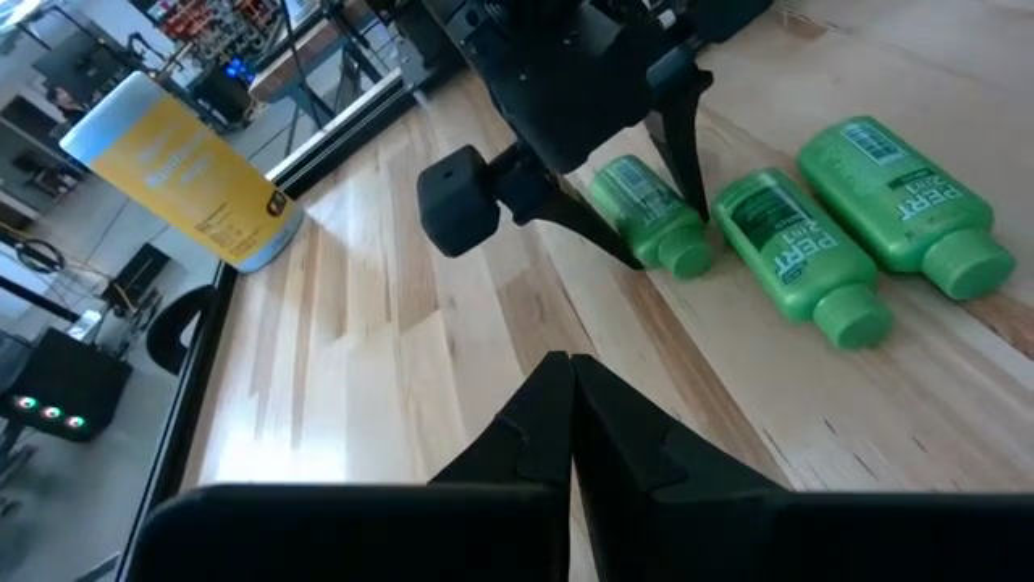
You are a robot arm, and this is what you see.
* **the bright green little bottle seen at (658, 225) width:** 0.036 meters
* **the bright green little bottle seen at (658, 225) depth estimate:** 0.265 meters
